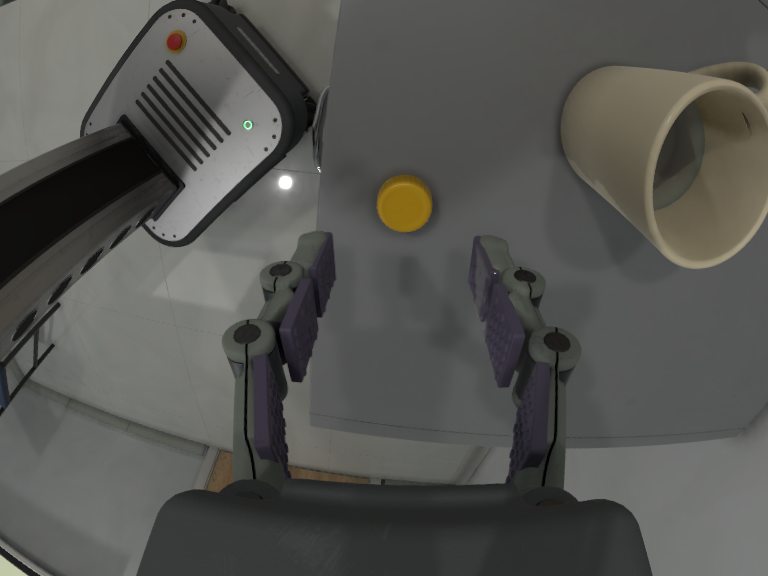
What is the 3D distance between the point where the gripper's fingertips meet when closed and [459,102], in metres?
0.11

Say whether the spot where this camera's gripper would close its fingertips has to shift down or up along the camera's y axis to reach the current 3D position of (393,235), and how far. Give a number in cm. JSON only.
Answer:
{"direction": "up", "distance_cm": 2.9}

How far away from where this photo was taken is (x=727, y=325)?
252 millimetres

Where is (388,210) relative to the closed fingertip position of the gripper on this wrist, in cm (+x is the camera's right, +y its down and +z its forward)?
(-0.4, -4.0, 6.7)

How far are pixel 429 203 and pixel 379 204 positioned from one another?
27mm

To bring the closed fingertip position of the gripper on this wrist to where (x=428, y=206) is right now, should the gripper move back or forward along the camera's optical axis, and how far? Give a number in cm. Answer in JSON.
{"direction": "forward", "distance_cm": 6.3}

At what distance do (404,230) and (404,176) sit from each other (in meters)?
0.03

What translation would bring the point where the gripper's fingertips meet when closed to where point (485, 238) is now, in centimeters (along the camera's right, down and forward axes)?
(3.2, -1.6, 0.1)

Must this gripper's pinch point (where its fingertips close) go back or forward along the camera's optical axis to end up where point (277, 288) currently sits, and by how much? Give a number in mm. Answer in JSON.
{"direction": "back", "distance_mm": 23}

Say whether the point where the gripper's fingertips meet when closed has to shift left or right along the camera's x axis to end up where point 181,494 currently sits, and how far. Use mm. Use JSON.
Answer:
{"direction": "left", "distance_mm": 38}

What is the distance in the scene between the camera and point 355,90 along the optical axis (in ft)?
0.60

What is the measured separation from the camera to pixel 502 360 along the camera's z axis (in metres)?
0.10

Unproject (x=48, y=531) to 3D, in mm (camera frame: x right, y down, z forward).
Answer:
(-1607, 1166, 1019)

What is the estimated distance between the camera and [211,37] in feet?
1.73

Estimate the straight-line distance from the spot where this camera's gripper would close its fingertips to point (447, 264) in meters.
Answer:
0.10

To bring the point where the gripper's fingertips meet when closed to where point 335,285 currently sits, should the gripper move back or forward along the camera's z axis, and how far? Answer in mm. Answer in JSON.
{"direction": "forward", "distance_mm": 111}

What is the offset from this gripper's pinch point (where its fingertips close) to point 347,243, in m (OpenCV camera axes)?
(-0.030, -0.024, 0.093)

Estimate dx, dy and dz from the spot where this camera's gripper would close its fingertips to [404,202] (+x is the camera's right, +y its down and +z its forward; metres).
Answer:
(0.004, -0.043, 0.063)

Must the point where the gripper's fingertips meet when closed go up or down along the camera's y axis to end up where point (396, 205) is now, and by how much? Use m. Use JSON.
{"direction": "up", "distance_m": 0.042}

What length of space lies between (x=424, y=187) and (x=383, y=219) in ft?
0.10
